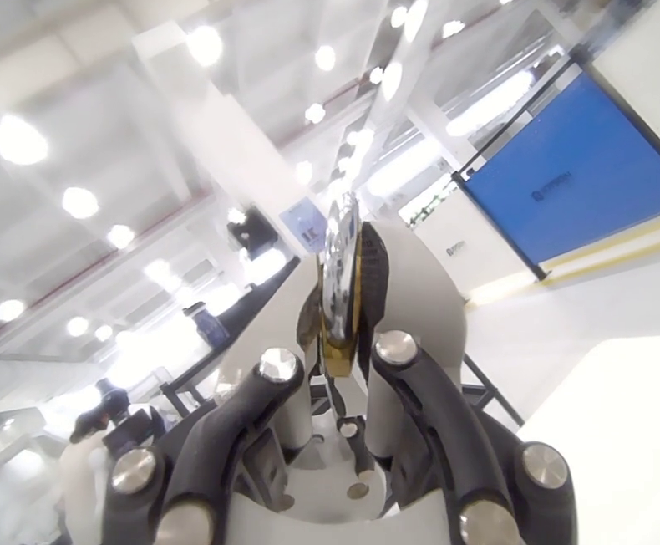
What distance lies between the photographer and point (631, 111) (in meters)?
1.960

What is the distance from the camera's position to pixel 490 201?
10.767 feet

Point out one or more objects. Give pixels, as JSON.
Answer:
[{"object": "brass padlock", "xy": [334, 338]}]

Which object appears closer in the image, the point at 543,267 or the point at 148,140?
the point at 543,267

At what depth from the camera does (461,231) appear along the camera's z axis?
3.774 meters

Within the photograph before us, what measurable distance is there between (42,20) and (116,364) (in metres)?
4.874

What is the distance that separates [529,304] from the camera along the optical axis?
3118 mm

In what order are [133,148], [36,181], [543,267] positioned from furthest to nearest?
[133,148] > [36,181] > [543,267]

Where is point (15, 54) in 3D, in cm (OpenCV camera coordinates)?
(-234.1, -161.2, 291.3)

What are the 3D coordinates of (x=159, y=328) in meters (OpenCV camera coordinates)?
(-2.682, 0.886, 6.400)

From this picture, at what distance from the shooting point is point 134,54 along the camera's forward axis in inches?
125.03

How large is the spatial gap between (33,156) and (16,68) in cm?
84.7

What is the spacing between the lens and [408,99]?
5902 millimetres

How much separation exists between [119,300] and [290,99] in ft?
12.750

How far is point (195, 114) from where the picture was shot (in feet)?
11.989

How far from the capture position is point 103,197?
15.054 ft

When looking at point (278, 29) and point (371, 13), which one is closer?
point (278, 29)

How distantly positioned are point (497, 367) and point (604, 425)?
92.24 inches
